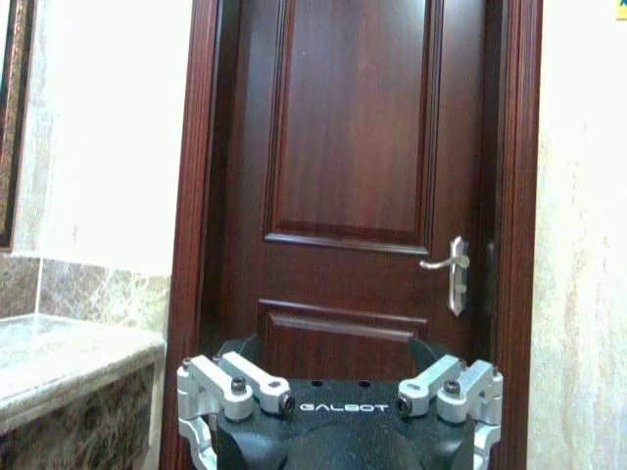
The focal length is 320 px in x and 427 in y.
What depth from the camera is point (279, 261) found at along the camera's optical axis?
873mm

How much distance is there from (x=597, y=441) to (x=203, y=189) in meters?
0.971

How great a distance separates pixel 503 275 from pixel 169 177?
2.702 ft

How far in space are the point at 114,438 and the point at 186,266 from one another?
30.7cm

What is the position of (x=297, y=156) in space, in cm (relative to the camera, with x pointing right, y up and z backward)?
(-6.3, 17.2, -88.4)

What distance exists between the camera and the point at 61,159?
86.1 cm

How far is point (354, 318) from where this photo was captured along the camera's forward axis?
2.768 feet

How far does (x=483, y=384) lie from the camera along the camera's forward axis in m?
0.141

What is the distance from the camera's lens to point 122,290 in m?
0.800

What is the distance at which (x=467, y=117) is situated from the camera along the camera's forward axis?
0.835 metres

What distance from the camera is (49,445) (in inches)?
20.71

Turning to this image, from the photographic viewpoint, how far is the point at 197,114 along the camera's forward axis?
31.50 inches

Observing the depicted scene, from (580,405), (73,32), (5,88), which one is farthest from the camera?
(73,32)

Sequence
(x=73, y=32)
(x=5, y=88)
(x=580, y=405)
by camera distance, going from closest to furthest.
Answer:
(x=580, y=405) → (x=5, y=88) → (x=73, y=32)

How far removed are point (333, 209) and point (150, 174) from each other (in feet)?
1.600

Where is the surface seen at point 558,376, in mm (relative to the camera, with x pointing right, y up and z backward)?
(515, -224, -687)

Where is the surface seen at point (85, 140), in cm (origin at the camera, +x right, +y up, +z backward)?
(-63.7, 20.0, -85.8)

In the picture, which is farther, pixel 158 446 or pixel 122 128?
pixel 122 128

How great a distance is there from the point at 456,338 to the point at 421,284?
5.16 inches

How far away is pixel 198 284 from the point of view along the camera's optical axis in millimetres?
785

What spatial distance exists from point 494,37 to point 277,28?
1.885 feet

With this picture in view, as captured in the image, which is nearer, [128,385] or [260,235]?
[128,385]

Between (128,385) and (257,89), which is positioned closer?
(128,385)
